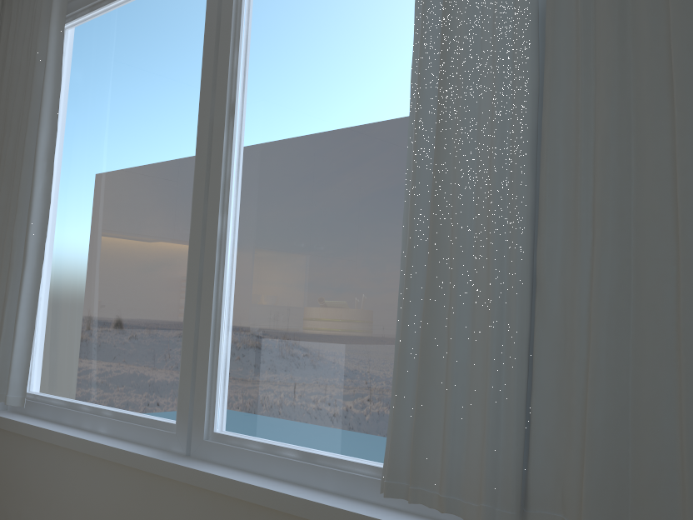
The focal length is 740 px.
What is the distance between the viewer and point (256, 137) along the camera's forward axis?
2494mm

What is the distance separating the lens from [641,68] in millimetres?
1490

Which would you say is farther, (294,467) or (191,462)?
(191,462)

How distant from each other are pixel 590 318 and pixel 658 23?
0.61m

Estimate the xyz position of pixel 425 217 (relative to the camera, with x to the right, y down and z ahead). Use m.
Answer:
(0.19, -0.10, 1.81)

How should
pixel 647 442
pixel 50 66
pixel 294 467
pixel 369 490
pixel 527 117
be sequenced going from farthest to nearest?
1. pixel 50 66
2. pixel 294 467
3. pixel 369 490
4. pixel 527 117
5. pixel 647 442

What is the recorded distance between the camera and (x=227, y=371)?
8.12ft

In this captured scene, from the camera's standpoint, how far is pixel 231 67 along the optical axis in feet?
8.50

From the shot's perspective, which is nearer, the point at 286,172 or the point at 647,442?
the point at 647,442

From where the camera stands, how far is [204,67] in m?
2.67

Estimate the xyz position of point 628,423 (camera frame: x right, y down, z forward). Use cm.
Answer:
(54, 31, 143)

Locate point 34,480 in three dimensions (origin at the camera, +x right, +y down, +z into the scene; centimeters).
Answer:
(-128, 90, 306)

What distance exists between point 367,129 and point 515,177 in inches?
26.5

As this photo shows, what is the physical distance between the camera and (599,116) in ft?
4.97

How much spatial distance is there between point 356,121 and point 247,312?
730 millimetres

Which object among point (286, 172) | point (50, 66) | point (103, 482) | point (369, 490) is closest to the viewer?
point (369, 490)

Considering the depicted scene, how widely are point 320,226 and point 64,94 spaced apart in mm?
1846

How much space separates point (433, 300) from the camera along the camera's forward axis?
67.6 inches

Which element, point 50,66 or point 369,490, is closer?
point 369,490

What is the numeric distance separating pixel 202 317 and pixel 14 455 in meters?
1.31

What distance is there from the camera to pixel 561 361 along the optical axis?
5.04ft

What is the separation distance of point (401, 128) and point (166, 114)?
1.18 meters

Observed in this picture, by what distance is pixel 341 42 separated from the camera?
2.27 meters
